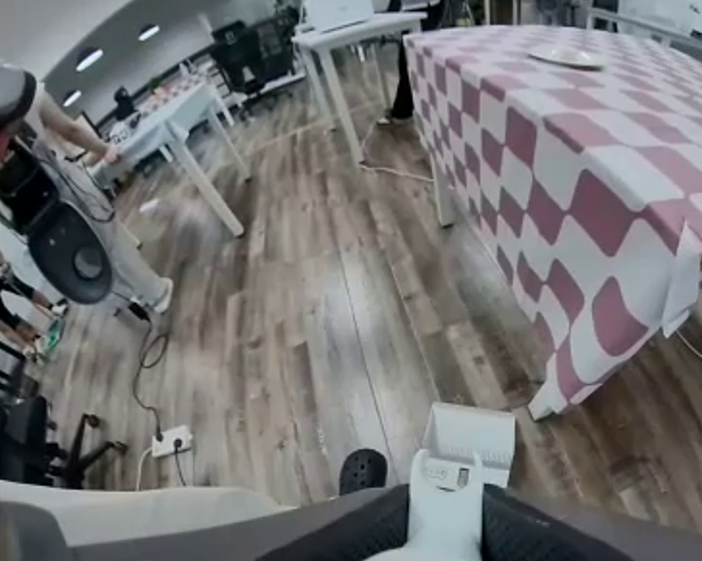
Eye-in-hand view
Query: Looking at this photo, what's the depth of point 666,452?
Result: 41.5 cm
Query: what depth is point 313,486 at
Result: 79.0 cm
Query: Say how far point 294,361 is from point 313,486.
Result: 45.7 cm
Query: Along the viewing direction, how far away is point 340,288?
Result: 124.8 cm
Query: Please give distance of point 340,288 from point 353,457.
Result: 68.0 cm
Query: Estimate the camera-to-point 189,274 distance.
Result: 176.6 cm
